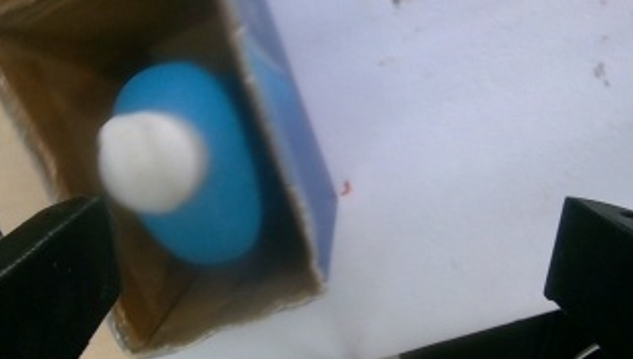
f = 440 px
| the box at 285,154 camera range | 17 centimetres. |
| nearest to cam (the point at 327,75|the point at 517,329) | The point at 327,75. |
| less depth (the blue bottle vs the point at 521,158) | The blue bottle. |
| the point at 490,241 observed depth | 34 centimetres. |
